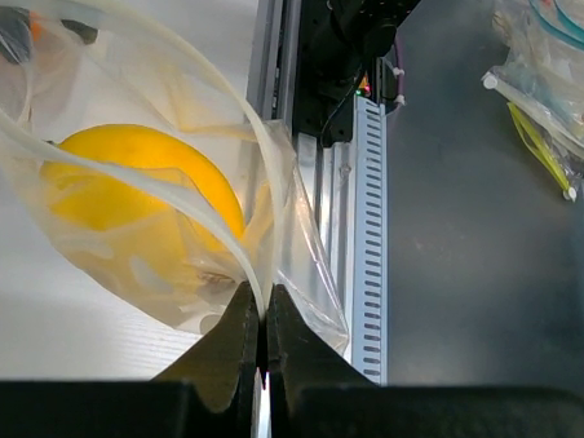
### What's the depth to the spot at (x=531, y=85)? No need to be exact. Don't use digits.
Six hundred sixty-six millimetres.

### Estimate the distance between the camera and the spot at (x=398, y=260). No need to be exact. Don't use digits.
Five hundred thirty-seven millimetres.

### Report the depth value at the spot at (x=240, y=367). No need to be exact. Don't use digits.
Eighty-four millimetres.

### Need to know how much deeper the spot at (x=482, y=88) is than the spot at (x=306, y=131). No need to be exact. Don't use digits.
One hundred sixty-seven millimetres.

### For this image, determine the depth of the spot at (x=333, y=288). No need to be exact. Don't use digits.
Four hundred eighty-three millimetres.

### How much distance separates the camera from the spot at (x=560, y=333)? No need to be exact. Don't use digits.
Six hundred four millimetres.

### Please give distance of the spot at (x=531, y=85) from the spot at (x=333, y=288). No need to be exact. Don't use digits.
Four hundred six millimetres.

